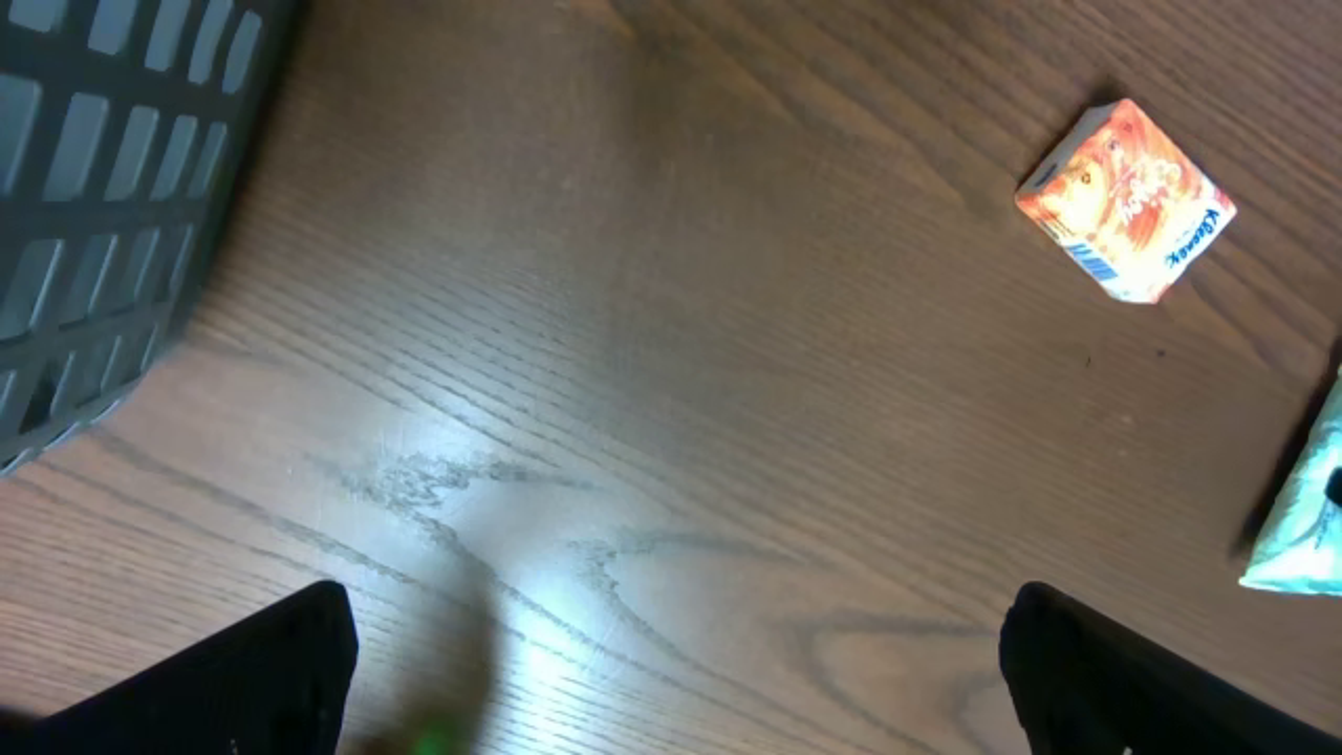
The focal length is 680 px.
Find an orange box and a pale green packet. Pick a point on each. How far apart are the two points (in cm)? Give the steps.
Orange box: at (1120, 198), depth ≈ 27.8 cm
Pale green packet: at (1296, 548), depth ≈ 36.1 cm
Difference across the image ≈ 22.3 cm
Depth difference = 36.1 − 27.8 = 8.3 cm
Straight-line distance = √(difference across the image² + depth difference²) = √(22.3² + 8.3²) = 23.8 cm
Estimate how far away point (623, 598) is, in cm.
32.5
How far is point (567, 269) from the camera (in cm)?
28.7
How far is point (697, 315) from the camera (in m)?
0.299
